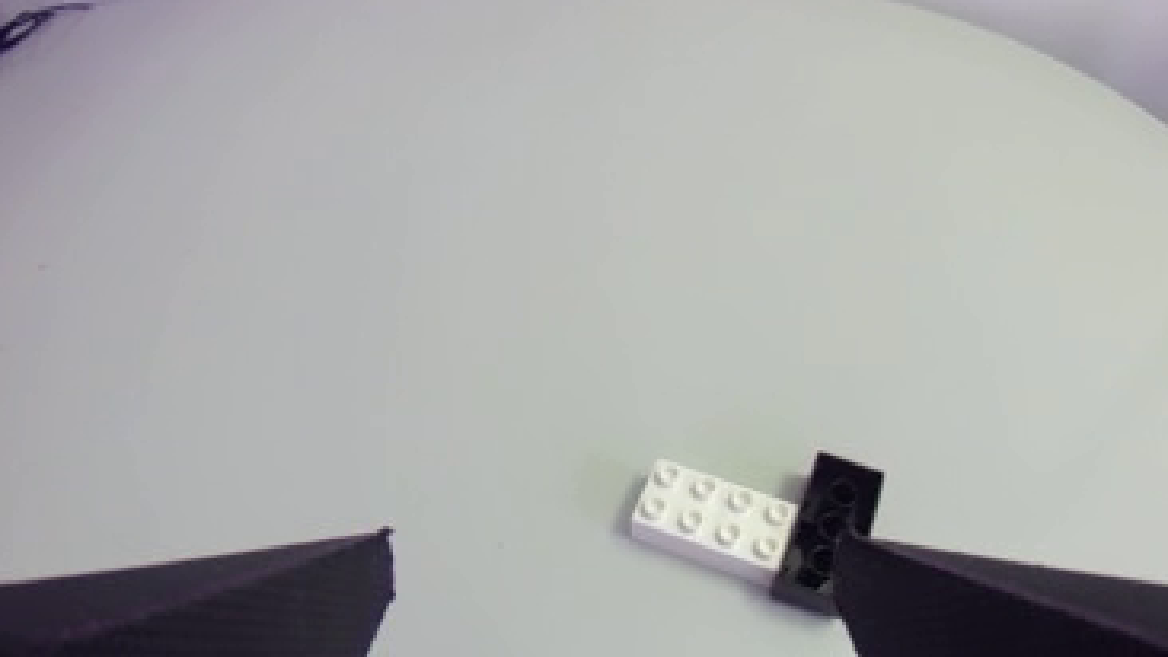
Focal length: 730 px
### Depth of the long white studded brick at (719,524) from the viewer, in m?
0.285 metres

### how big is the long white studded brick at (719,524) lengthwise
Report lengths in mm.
60 millimetres

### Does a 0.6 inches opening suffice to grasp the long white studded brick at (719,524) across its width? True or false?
False

